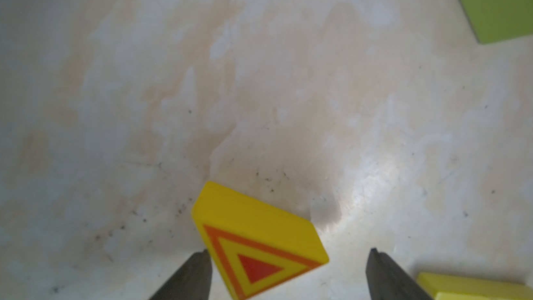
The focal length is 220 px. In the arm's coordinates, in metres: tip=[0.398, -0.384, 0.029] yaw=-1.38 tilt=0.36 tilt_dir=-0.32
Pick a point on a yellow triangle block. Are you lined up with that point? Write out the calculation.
Yellow triangle block: pixel (257, 242)
Where the gripper would land: (279, 245)
Error right in the image ≈ -0.013 m
Error up in the image ≈ 0.019 m
Image right, in the arm's axes = (cos(yaw), sin(yaw)) = (cos(-1.38), sin(-1.38)) = (0.190, -0.982)
Image up, in the arm's axes = (-sin(yaw), cos(yaw)) = (0.982, 0.190)
Move = error right * image right + error up * image up = -0.013 * (0.190, -0.982) + 0.019 * (0.982, 0.190) = (0.016, 0.016) m
Target = tip + move = (0.398, -0.384) + (0.016, 0.016) = (0.414, -0.368) m
Length of the move = sqrt(0.016^2 + 0.016^2) = 0.023 m
Lined up (within 0.02 m)? 0.023 >= 0.02, so no
